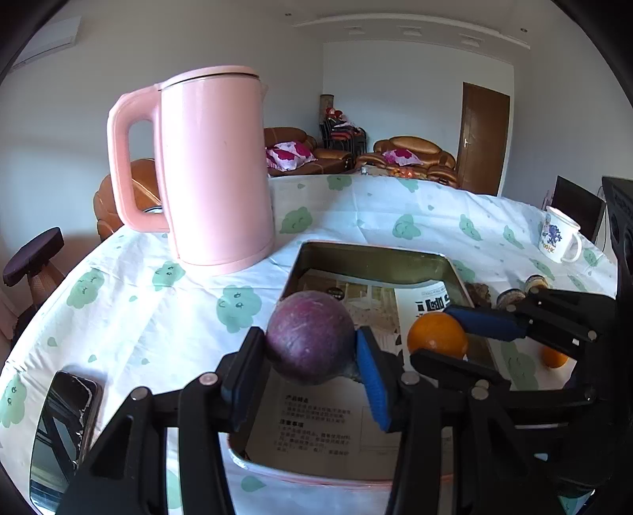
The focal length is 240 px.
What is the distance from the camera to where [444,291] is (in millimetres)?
214

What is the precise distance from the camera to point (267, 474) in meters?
0.08

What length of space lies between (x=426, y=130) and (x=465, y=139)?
721 millimetres

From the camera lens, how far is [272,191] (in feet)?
1.27

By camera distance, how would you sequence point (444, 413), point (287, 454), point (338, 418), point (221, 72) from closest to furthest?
1. point (444, 413)
2. point (287, 454)
3. point (338, 418)
4. point (221, 72)

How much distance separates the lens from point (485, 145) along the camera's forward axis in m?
2.89

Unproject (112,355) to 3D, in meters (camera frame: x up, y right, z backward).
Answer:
(-0.079, -0.183, -0.158)

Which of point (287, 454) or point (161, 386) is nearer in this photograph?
point (287, 454)

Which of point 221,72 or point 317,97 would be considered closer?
point 221,72

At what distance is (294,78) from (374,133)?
1.72 meters

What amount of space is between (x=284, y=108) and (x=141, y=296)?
12.480ft

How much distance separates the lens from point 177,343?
0.594ft

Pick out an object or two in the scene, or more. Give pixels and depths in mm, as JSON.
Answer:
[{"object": "purple fruit", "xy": [311, 337], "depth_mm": 102}, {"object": "metal tray", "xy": [368, 258], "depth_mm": 237}]

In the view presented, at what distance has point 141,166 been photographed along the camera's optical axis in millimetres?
956

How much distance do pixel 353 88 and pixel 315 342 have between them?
189.77 inches

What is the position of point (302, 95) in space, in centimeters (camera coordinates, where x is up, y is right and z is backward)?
(296.2, -12.2, -330.2)

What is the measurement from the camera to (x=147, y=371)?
6.03 inches

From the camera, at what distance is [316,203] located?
1.246 feet
